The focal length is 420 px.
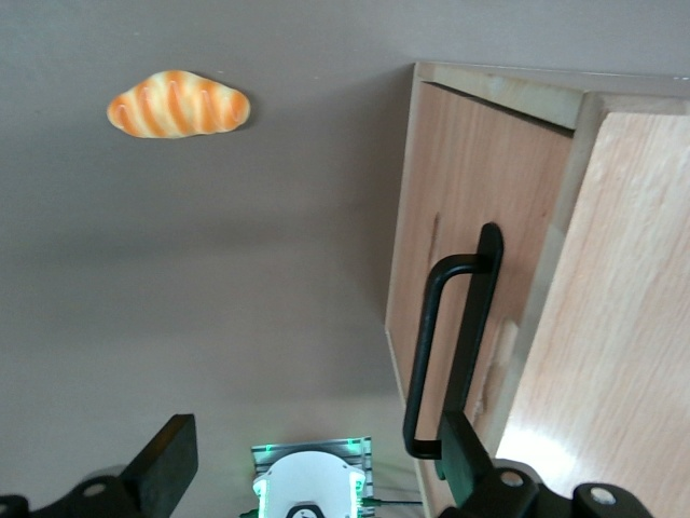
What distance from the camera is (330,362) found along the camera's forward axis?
606mm

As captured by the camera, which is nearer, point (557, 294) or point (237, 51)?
point (557, 294)

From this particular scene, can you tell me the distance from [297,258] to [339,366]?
0.605ft

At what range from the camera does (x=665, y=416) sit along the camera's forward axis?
0.702ft

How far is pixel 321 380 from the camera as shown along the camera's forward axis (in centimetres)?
62.1

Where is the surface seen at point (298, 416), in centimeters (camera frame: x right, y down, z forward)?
(-7.9, 23.5, 65.2)

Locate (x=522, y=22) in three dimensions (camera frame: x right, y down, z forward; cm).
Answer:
(17.5, -24.5, 41.9)

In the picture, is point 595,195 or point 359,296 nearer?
point 595,195

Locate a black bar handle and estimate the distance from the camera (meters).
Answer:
(425, 345), 0.259 meters

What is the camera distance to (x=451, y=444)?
0.133 meters

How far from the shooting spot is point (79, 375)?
0.589 meters

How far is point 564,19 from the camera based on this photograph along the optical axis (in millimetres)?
421

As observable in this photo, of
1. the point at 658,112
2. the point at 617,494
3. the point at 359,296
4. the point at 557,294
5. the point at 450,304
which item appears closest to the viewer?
the point at 617,494

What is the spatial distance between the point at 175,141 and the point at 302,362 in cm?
33.5

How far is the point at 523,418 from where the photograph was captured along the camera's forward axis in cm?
20.7

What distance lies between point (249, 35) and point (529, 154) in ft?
1.082

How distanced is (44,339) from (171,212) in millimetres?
267

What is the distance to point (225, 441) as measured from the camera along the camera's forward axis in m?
0.671
